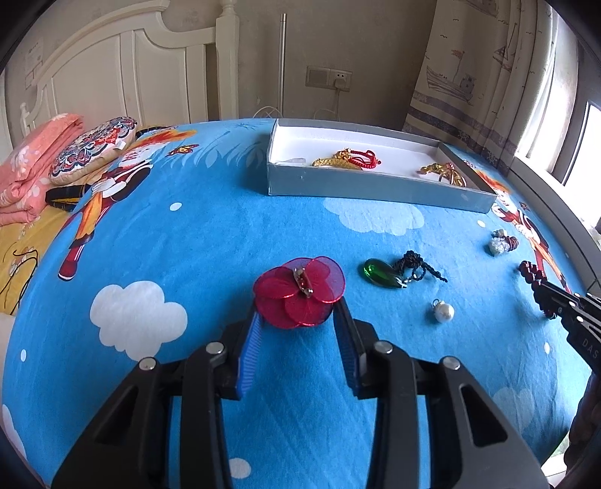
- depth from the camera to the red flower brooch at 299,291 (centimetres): 10.6
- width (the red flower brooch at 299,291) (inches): 1.7
